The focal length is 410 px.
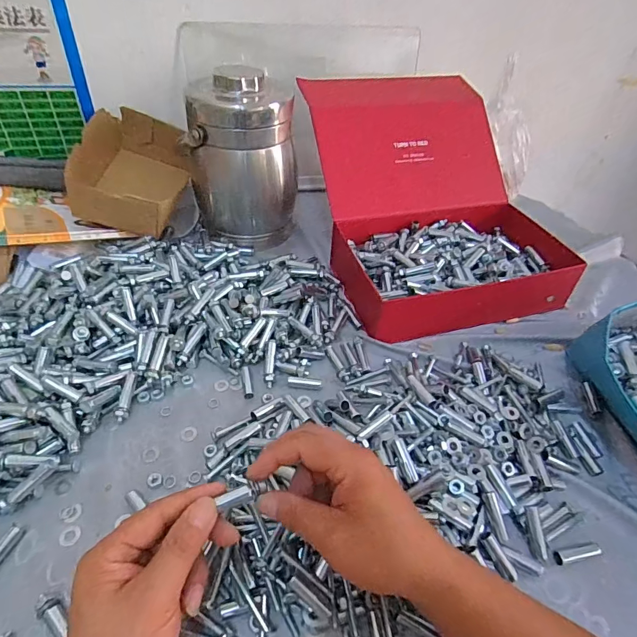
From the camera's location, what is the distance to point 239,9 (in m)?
0.643

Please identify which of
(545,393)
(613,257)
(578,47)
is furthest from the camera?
(578,47)

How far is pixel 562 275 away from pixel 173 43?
2.208 feet

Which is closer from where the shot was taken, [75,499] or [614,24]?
[75,499]

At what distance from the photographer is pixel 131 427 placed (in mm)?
427

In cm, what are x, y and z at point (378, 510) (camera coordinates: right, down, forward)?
(3.8, 12.2, 26.3)

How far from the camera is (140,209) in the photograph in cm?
58.8

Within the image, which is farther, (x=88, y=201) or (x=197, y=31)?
(x=197, y=31)

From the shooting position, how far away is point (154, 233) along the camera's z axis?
616mm

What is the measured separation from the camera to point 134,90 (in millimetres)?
676

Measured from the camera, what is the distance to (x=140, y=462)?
400 millimetres

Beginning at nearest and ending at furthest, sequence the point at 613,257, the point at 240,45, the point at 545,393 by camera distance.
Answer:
the point at 545,393 < the point at 613,257 < the point at 240,45

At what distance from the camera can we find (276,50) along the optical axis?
78.2cm

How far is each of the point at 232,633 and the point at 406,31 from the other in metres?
0.846

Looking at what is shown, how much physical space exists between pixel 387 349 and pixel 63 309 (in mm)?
396

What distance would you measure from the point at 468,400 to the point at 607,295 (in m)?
0.350

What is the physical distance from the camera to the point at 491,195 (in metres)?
0.638

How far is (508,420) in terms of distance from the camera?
43.1 centimetres

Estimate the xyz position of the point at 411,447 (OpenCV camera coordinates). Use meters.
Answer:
(0.088, 0.122, 0.394)

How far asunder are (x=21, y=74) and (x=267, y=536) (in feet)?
2.366

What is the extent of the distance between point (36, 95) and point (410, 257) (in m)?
0.617

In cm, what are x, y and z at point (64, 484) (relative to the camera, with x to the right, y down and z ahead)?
(-23.6, 15.4, 38.5)

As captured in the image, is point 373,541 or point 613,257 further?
point 613,257
